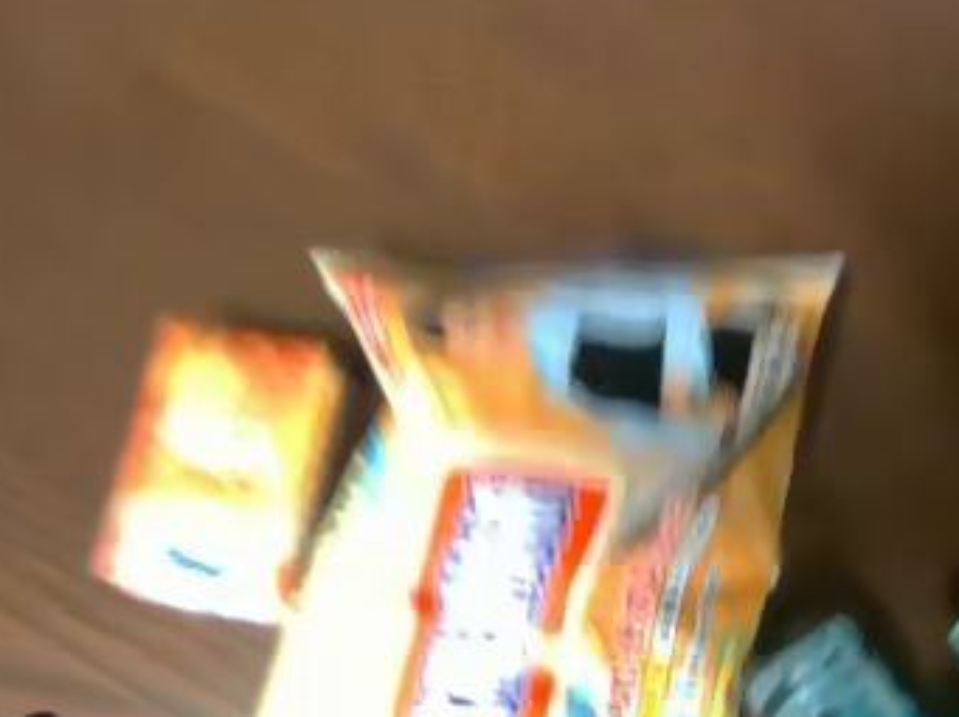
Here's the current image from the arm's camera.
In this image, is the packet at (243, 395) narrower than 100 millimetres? yes
